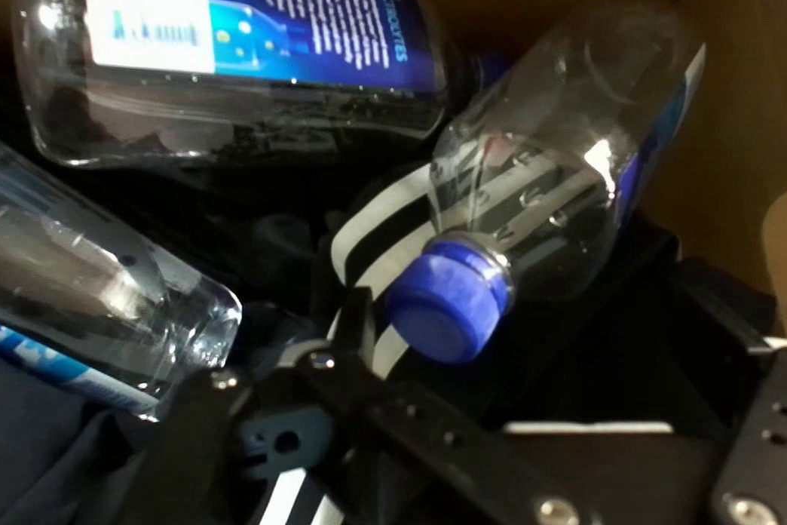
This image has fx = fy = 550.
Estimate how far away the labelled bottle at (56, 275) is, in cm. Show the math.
Actual size ≈ 6.1 cm
Edges: (4, 357), (100, 208)
Size in pixels = √((100 − 4)² + (357 − 208)²) = 177 px
Depth = focal length × actual size / size in pixels = 550 × 6.1 / 177 = 19.0 cm
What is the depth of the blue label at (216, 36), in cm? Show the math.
Actual size ≈ 10.4 cm
Edges: (90, 36), (427, 36)
Size in pixels = 427 − 90 = 337 px
Depth = focal length × actual size / size in pixels = 550 × 10.4 / 337 = 17.0 cm
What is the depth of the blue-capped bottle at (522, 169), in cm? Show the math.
Actual size ≈ 6.3 cm
Edges: (447, 128), (622, 224)
Size in pixels = √((622 − 447)² + (224 − 128)²) = 200 px
Depth = focal length × actual size / size in pixels = 550 × 6.3 / 200 = 17.3 cm
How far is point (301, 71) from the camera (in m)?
0.166
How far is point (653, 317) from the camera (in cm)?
19.6
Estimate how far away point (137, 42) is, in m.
0.145
